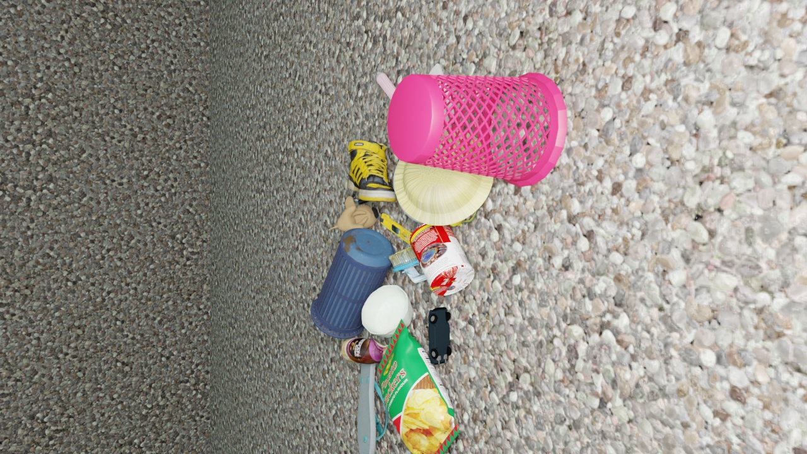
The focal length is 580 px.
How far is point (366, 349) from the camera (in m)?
1.312
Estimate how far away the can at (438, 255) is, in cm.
108.6
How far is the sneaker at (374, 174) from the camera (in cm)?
130.0
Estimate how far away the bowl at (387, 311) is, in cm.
126.1
